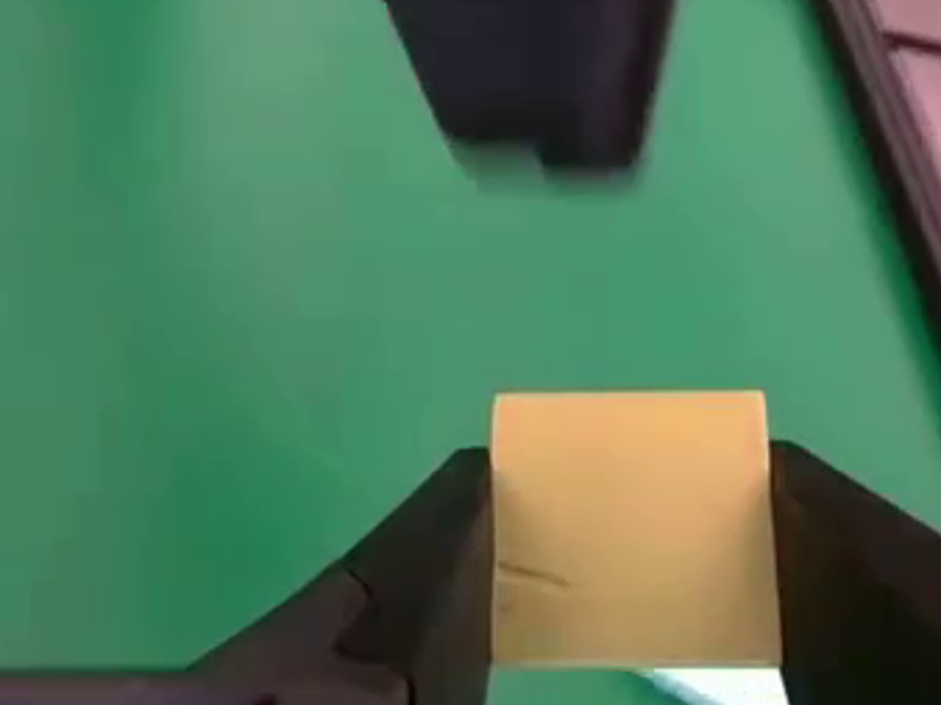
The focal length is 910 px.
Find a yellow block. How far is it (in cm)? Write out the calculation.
Position in the image: (636, 530)
Opposite edges: (636, 394), (636, 664)
Size in the image = 664 - 394 = 270 px
Real size ≈ 3.6 cm
Depth = focal length * real size / size in the image = 910 * 3.6 / 270 = 12.1 cm
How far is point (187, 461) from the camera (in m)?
0.26
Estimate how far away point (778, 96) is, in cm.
43.6
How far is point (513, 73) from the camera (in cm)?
8.8
